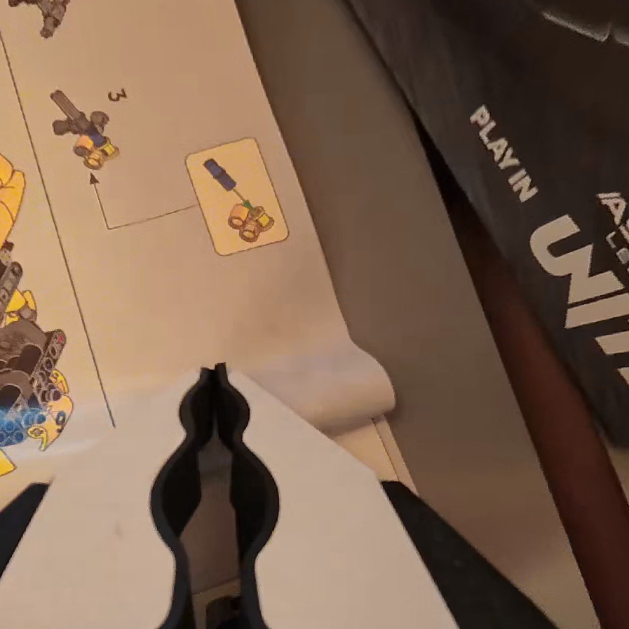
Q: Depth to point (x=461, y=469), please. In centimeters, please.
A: Around 16.0cm.
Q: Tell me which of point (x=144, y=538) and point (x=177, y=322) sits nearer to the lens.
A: Looks like point (x=144, y=538).
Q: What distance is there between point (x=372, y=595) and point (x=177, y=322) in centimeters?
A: Roughly 10.3cm.
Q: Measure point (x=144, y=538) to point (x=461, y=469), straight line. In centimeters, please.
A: Straight line: 10.7cm.
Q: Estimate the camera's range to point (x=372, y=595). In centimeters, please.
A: Close to 7.1cm.
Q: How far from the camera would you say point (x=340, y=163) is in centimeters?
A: Around 19.5cm.
